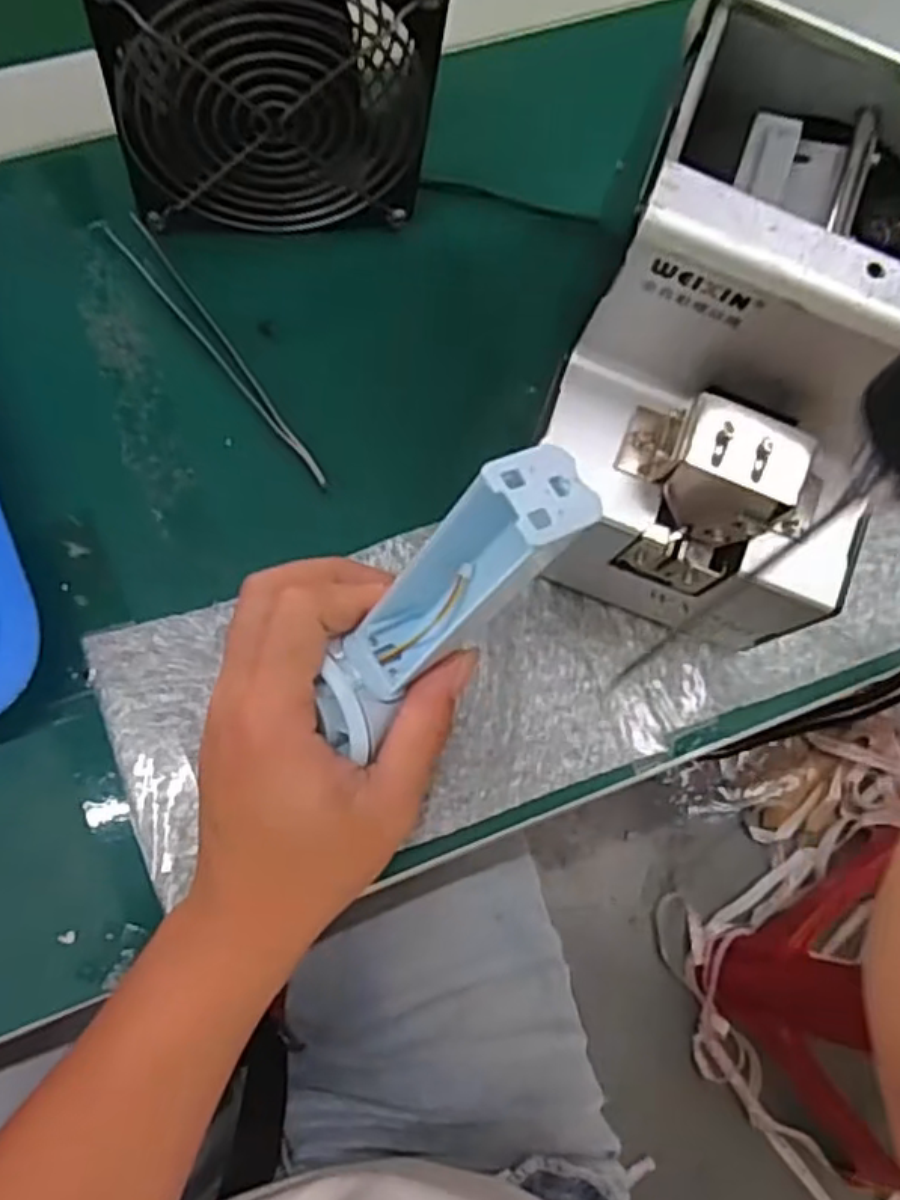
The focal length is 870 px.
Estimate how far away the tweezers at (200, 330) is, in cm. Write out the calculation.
Edges: (104, 219), (328, 480)
Physical size across the line of sight: about 14.7 cm
Size in the image = sqrt((328 - 104)^2 + (480 - 219)^2) = 344 px
Distance from the camera = focal length * physical size / size in the image = 870 * 14.7 / 344 = 37.2 cm
